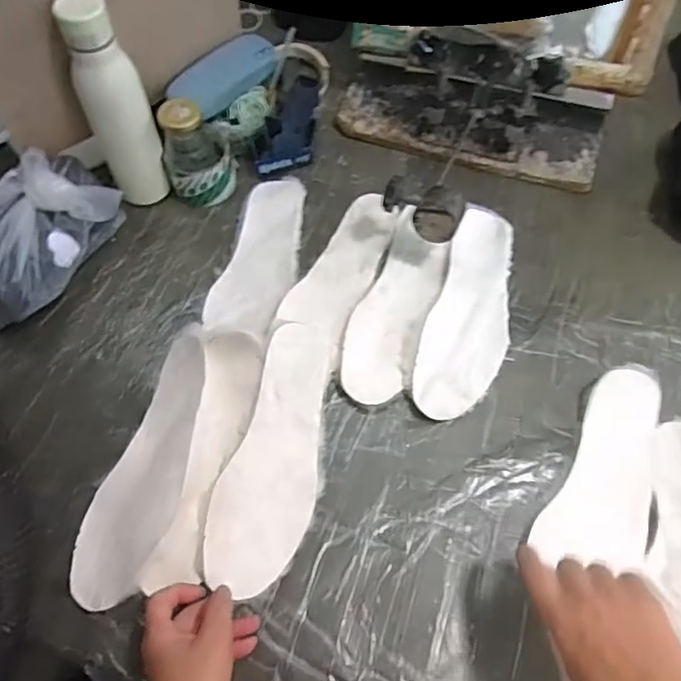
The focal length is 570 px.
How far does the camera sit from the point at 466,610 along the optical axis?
512mm

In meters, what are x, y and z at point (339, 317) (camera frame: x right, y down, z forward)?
(-0.001, -0.025, 0.629)

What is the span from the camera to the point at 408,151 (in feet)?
2.567

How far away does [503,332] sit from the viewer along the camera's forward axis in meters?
0.625

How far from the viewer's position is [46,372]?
24.79 inches

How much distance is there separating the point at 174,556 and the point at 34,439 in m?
0.202

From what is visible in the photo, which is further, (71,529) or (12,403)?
(12,403)

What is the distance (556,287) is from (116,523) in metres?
0.534

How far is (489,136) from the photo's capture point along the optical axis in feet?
2.469

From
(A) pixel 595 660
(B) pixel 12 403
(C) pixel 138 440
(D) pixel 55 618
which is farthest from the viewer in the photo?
(B) pixel 12 403

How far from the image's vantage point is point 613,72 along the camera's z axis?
2.241 feet

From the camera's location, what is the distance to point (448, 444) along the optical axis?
58.6 centimetres

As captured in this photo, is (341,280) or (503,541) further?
(341,280)

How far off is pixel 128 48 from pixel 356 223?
33.0cm

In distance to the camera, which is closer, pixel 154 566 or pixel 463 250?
pixel 154 566

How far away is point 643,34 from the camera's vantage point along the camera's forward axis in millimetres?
662

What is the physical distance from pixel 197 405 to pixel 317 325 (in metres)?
0.150

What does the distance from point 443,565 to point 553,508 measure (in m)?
0.116

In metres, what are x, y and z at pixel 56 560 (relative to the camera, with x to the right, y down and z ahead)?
(-0.259, 0.201, 0.524)

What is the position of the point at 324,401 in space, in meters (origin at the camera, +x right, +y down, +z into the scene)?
(-0.016, 0.063, 0.597)

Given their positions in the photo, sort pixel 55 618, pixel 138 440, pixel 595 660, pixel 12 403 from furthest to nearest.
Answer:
1. pixel 12 403
2. pixel 138 440
3. pixel 55 618
4. pixel 595 660

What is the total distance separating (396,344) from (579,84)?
0.398 m

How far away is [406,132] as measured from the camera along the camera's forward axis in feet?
2.547
